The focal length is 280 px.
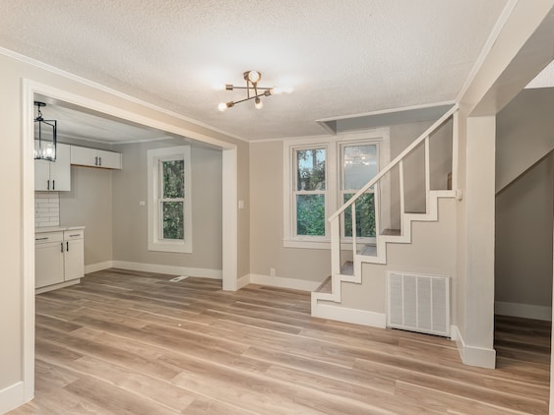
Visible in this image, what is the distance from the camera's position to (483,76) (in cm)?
193

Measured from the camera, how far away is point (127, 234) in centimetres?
570

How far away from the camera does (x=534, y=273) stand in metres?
3.27

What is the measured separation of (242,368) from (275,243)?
96.3 inches

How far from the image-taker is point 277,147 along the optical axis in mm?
4602

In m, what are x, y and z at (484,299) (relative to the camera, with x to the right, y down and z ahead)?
(1.72, 0.76, 2.29)

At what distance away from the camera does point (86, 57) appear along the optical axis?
2022 mm

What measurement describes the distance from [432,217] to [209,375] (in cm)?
249

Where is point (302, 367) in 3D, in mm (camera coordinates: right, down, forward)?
(215, 1332, 2337)

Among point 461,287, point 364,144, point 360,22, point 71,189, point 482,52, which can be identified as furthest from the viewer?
point 71,189

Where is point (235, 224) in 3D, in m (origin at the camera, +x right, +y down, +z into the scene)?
(-0.65, 0.27, 4.43)

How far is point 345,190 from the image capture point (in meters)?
4.23

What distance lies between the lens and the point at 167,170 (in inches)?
217

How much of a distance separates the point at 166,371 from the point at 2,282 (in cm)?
131

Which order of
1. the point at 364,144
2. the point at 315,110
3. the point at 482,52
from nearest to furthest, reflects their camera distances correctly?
the point at 482,52, the point at 315,110, the point at 364,144

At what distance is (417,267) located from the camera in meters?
2.90

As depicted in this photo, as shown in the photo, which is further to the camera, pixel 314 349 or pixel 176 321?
pixel 176 321

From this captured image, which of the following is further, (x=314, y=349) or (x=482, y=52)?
(x=314, y=349)

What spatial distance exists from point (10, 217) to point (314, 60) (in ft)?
7.76

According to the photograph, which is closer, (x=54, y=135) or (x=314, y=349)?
(x=314, y=349)

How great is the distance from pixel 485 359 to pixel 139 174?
19.2ft

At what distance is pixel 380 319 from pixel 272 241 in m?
2.12

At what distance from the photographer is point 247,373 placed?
7.41ft
